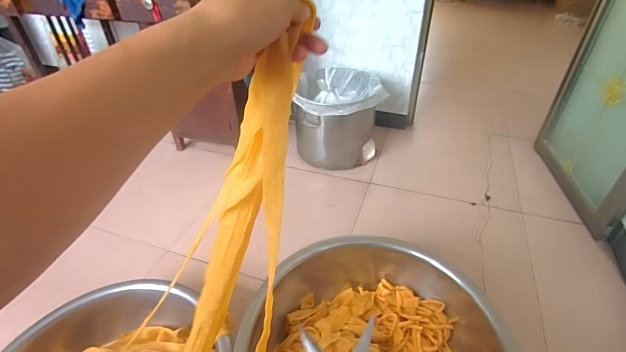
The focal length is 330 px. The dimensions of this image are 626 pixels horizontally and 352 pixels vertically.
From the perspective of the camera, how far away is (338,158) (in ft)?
5.059

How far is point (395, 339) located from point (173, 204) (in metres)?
1.355

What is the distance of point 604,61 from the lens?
1412 mm

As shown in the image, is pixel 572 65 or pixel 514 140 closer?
pixel 572 65

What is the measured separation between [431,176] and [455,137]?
17.81 inches

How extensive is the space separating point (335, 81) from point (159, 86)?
160.8 centimetres

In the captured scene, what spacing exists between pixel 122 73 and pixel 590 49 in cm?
197.1

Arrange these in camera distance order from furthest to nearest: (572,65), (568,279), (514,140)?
(514,140) → (572,65) → (568,279)

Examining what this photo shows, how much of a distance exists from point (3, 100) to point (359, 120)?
1406 millimetres

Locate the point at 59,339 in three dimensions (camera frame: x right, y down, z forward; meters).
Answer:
(-0.675, 0.435, 0.881)

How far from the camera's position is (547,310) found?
100.9 centimetres

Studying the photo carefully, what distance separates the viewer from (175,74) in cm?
20.4

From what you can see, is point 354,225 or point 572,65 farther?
point 572,65

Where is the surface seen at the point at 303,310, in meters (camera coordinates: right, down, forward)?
(-0.026, 0.387, 0.954)

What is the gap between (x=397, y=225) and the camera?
1341 mm

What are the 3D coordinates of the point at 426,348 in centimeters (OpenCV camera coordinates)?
(30.4, 46.2, 88.8)

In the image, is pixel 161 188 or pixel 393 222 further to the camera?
pixel 161 188

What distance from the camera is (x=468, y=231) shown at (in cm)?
131.0

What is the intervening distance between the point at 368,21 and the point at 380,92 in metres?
0.477

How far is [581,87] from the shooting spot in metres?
1.536

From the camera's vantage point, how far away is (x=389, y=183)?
1575 millimetres

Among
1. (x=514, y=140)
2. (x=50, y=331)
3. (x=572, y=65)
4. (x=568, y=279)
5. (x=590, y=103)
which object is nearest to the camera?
(x=50, y=331)

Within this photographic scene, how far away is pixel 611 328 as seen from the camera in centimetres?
94.1
